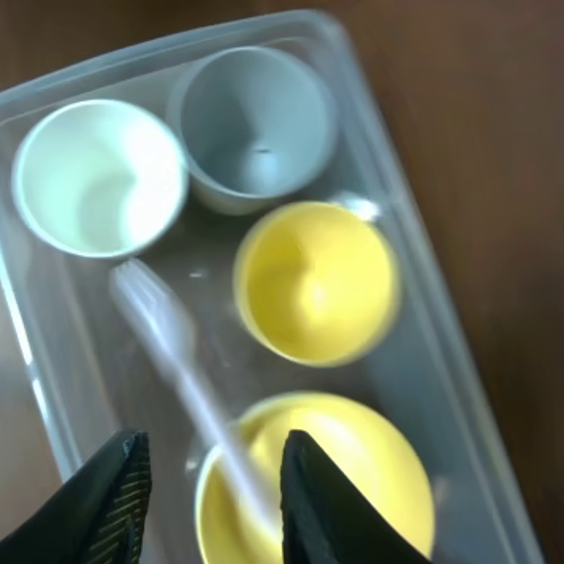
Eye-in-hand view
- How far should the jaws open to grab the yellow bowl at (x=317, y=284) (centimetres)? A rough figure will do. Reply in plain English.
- A grasp on the yellow bowl at (x=317, y=284) requires a jaw opening of about 8 centimetres.
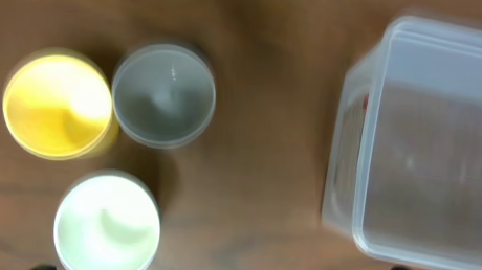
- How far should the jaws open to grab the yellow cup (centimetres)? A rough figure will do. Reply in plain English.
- A grasp on the yellow cup requires a jaw opening of about 8 centimetres.
